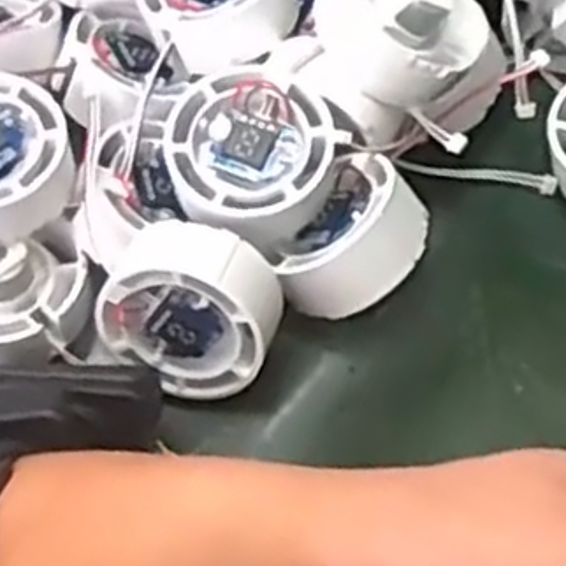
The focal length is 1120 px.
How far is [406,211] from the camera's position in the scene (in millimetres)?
356

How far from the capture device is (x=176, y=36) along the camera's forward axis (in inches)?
15.24

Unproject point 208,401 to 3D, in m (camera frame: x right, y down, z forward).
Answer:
(-0.024, 0.038, 0.369)

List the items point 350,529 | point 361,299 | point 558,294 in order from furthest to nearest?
point 558,294 → point 361,299 → point 350,529

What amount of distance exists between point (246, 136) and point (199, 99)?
2.0 centimetres

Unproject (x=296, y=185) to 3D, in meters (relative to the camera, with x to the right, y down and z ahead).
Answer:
(0.004, -0.031, 0.355)

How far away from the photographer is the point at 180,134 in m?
0.360

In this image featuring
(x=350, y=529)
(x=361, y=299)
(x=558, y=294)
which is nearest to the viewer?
(x=350, y=529)

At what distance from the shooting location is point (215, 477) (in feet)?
0.916

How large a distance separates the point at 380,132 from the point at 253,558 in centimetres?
16.6

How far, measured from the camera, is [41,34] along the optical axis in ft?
1.302

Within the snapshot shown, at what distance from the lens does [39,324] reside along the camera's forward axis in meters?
0.369

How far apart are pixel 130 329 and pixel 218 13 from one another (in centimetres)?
11.4

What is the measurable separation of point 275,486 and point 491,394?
0.125 m

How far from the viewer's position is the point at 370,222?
0.353m

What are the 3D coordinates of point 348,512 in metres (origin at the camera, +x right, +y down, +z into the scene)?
(0.015, 0.053, 0.264)

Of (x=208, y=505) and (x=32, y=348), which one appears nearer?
(x=208, y=505)

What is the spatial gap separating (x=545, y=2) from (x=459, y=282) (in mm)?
116

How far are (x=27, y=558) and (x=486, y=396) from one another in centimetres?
16.5

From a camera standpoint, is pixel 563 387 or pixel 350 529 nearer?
pixel 350 529

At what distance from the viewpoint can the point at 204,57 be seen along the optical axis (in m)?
0.390

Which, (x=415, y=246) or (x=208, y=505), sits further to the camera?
(x=415, y=246)

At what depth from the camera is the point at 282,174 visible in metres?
0.356
